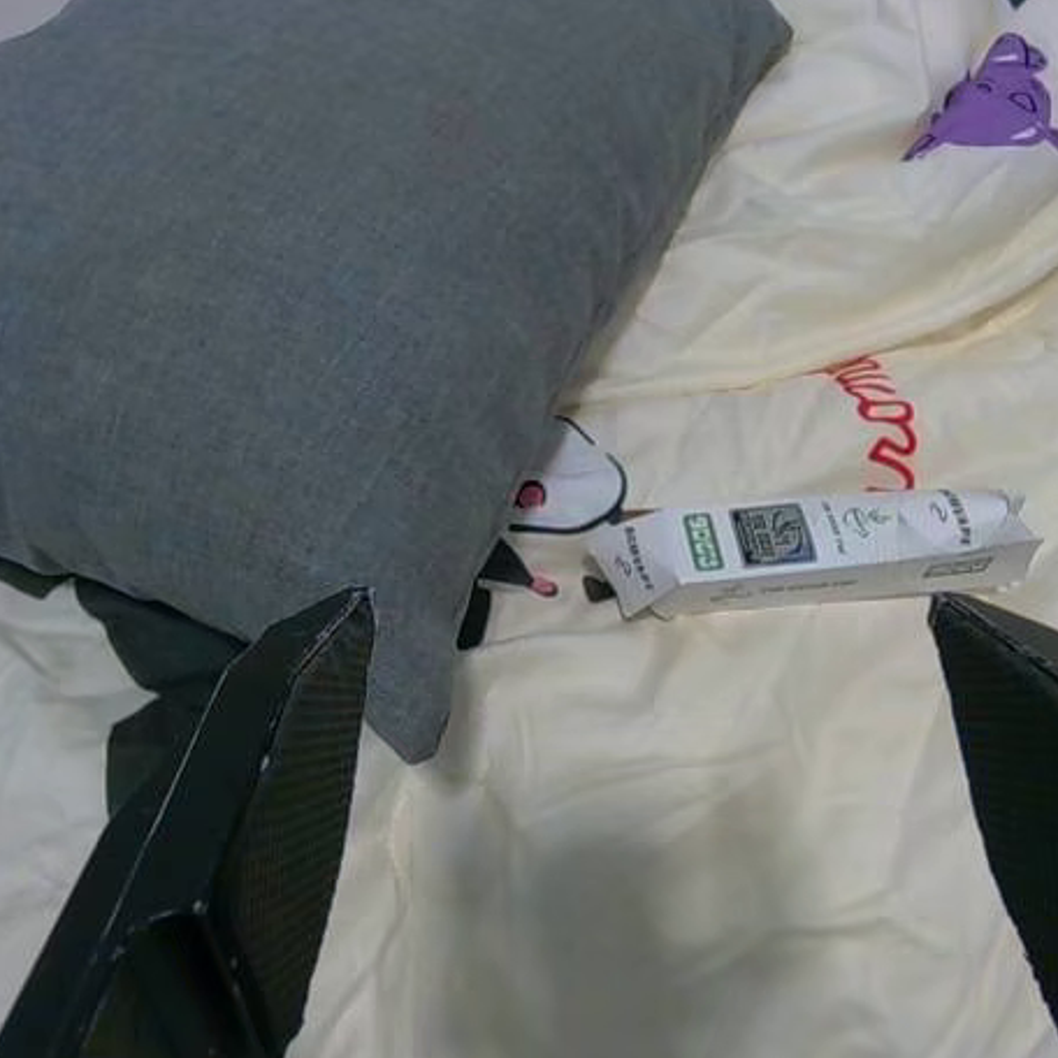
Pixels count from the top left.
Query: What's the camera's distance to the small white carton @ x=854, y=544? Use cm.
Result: 31.6 centimeters
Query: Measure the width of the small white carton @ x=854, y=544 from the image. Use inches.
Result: 1.4 inches
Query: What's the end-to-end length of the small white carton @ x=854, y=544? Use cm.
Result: 14.7 centimeters
